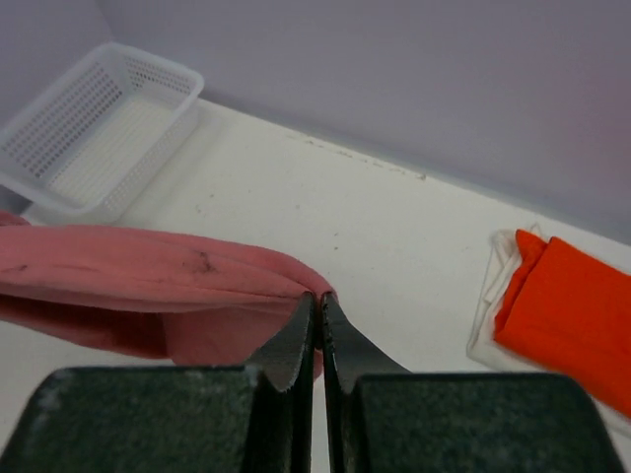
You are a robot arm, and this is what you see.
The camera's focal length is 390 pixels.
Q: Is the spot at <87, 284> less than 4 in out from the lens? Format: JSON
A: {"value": false}
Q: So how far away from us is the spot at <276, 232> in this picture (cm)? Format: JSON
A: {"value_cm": 68}
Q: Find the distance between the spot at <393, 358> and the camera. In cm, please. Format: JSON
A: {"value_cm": 58}
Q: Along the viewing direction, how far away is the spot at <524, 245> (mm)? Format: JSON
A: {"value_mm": 596}
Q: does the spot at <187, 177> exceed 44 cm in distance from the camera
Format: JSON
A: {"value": true}
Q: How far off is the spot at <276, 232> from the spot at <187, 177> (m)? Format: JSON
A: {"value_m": 0.22}
